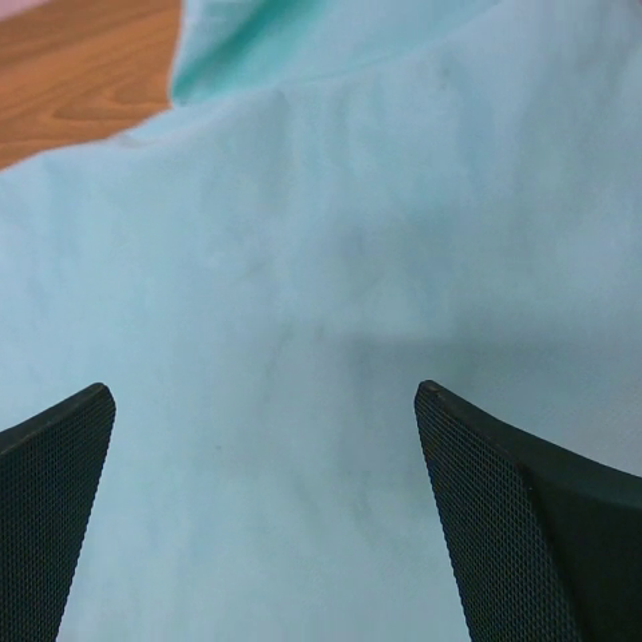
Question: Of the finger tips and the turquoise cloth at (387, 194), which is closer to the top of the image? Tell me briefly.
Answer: The turquoise cloth at (387, 194) is closer to the top edge than the finger tips.

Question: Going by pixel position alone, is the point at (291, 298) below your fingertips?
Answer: No.

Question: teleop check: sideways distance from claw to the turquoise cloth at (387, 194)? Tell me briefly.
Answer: Estimate: 2.0 inches right.

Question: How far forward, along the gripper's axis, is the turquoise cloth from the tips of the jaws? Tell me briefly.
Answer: 4.0 inches from the fingertips.

